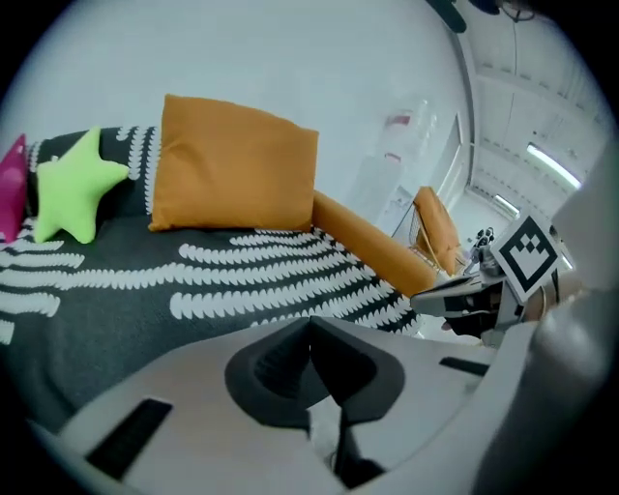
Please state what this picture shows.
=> The picture shows a gripper in front of a sofa covered with a dark, white-patterned blanket, on which rest an orange cushion and a green star-shaped plush item.
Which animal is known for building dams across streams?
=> The beaver
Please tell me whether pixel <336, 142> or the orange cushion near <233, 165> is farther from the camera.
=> pixel <336, 142>
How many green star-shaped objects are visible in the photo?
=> One
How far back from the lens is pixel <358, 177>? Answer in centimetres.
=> 84.8
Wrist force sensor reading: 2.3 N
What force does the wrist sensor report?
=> The wrist sensor reports a force of 2.3 N.
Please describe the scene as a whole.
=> A gripper faces a sofa draped with a dark blanket bearing a white leaf-like pattern, with an orange cushion, a green star and a partly visible pink item on it. A pale wall stands behind the sofa. To the right are another gripper-like device with a black-and-white square marker, an orange item and a ceiling with bright strip lights.
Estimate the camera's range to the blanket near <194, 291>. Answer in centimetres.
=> 21.4
